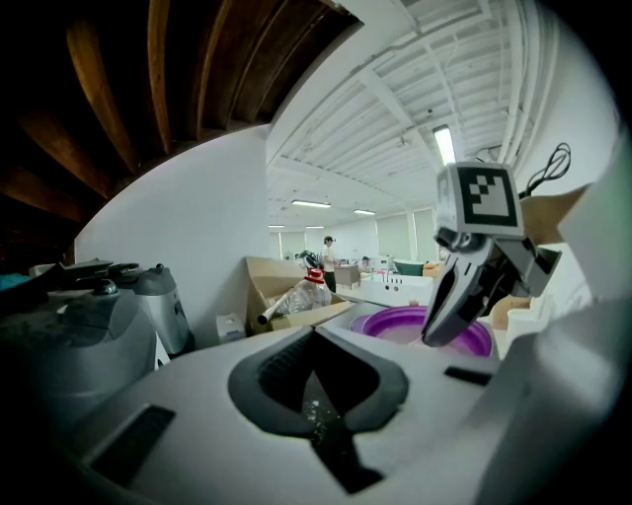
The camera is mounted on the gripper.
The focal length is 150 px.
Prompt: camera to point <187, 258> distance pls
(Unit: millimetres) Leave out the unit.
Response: 925

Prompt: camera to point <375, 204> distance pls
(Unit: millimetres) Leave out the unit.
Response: 4679

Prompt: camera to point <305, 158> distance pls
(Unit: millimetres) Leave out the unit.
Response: 2143

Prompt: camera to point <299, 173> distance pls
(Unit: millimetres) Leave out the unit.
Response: 2263

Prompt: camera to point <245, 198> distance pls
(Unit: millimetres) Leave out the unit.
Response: 1233

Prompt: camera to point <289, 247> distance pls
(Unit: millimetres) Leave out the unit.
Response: 5435

